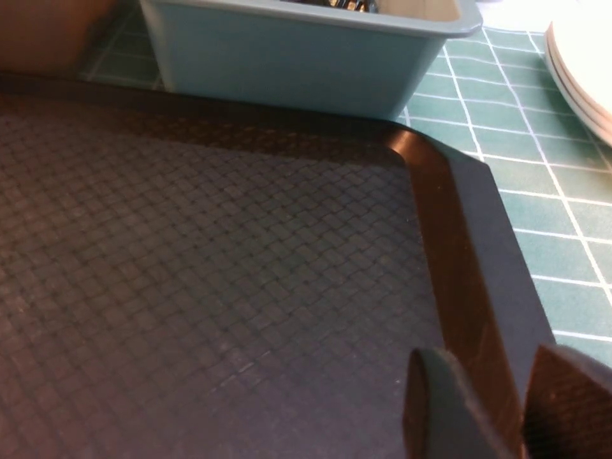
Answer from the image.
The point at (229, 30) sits 35.4cm from the camera.
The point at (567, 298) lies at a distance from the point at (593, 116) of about 16.4cm.
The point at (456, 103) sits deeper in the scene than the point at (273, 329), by 20.1cm.
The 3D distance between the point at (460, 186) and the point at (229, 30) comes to 16.7cm.
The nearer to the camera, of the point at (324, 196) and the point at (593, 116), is the point at (324, 196).
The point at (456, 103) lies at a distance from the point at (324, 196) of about 18.0cm.
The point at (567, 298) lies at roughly 32.4cm from the camera.
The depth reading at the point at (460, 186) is 33.1cm.
